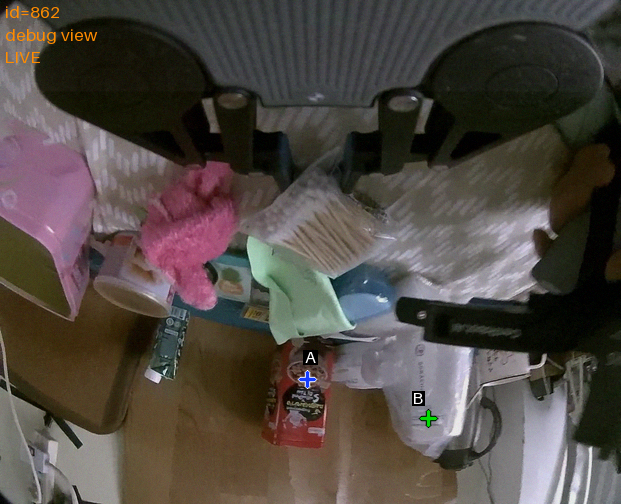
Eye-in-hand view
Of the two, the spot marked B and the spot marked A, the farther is the spot marked A.
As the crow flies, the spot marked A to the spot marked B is 22.6 cm.
